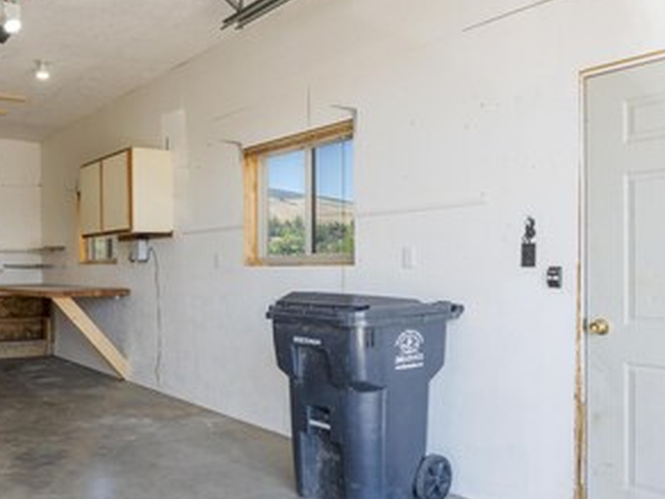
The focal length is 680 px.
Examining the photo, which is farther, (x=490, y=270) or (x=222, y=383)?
(x=222, y=383)

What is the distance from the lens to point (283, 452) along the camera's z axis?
171 inches

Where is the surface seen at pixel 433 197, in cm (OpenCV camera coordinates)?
(50, -27, 382)

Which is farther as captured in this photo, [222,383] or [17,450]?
[222,383]

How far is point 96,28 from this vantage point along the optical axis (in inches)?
193

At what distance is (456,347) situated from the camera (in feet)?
12.1

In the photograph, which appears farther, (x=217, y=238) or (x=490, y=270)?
(x=217, y=238)

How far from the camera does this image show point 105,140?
7.14 m

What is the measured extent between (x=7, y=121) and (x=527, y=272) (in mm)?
6623

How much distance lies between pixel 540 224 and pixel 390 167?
973mm

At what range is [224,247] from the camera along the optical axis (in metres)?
5.34

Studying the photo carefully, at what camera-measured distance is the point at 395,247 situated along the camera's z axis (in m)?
4.02

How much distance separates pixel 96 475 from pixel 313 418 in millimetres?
1343

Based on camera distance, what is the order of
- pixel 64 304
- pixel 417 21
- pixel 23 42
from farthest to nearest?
1. pixel 64 304
2. pixel 23 42
3. pixel 417 21

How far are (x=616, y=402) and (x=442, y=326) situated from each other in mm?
784

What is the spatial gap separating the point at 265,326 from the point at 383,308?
186 centimetres

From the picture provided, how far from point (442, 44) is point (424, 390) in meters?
1.80

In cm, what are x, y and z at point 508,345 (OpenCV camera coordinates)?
(81, 47, 349)

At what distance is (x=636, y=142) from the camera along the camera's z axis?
122 inches

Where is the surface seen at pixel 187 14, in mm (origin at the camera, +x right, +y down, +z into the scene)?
(-1055, -1682, 4805)

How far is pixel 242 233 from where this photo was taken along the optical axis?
16.9 ft

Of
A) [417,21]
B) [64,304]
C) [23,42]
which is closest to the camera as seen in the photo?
[417,21]

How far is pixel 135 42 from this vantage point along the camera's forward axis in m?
5.26
